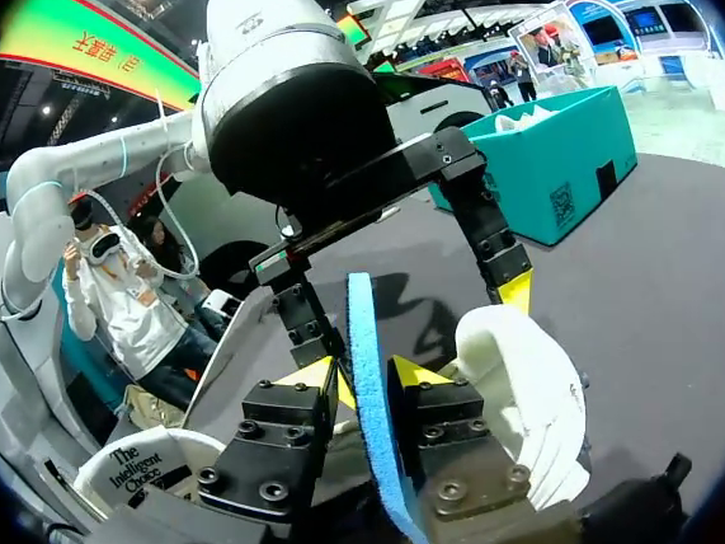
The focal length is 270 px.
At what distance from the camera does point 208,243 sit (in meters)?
2.332

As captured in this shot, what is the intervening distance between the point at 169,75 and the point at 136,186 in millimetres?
2963

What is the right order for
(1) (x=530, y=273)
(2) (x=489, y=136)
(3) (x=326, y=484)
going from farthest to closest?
(2) (x=489, y=136), (3) (x=326, y=484), (1) (x=530, y=273)

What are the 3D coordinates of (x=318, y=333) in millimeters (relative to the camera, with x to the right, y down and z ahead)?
(-24, 33, 139)

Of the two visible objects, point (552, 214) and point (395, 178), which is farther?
point (552, 214)

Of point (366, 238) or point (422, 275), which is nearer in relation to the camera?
point (422, 275)

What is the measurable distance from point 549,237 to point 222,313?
179.6 cm

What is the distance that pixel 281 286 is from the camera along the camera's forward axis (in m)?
0.146

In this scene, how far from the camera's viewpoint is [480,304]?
26.4cm

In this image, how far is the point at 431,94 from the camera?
86.13 inches

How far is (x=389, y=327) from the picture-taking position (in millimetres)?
323

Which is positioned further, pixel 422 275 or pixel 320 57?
pixel 422 275

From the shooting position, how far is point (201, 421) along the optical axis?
1.094 ft

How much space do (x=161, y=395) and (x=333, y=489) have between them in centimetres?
102.2

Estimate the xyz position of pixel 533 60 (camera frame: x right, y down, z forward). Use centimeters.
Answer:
(442.5, -535.7, 420.1)

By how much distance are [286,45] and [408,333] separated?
281mm

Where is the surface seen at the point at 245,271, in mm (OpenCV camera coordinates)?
(-1151, 0, 2486)

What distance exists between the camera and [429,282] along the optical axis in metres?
0.355

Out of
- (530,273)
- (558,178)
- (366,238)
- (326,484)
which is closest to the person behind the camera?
(530,273)

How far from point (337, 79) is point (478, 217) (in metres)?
0.089

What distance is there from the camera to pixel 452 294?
12.13 inches

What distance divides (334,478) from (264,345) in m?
0.334

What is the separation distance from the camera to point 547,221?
25.0 cm
